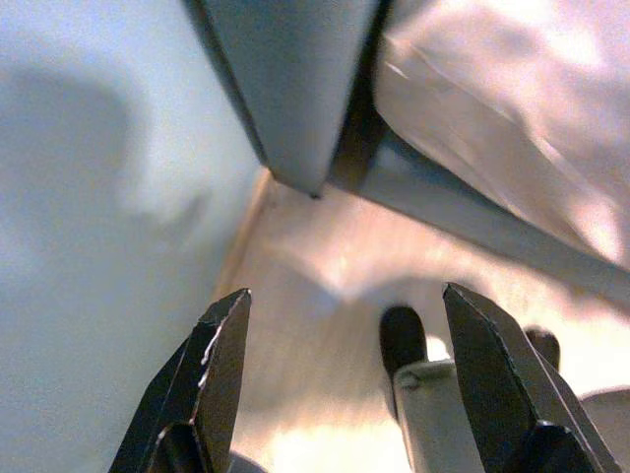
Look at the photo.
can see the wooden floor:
yep
